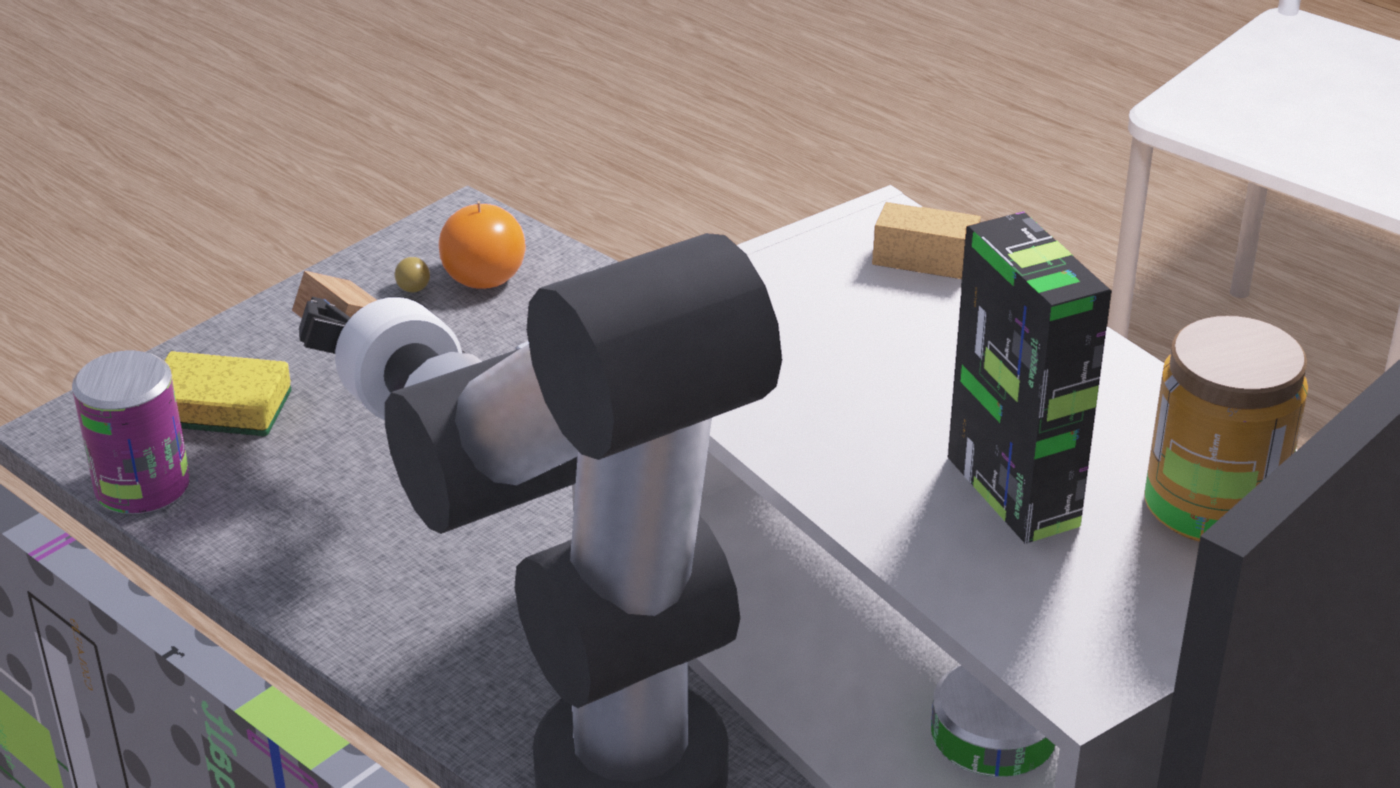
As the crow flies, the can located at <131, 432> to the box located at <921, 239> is 0.6 metres.
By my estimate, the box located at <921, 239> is 1.5 metres from the camera.
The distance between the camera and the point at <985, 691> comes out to 1.5 metres.
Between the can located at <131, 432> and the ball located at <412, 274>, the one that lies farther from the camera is the ball.
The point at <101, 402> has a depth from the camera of 1.6 metres.
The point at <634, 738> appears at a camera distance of 1.4 metres.
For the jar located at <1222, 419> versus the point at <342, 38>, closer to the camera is the jar located at <1222, 419>.
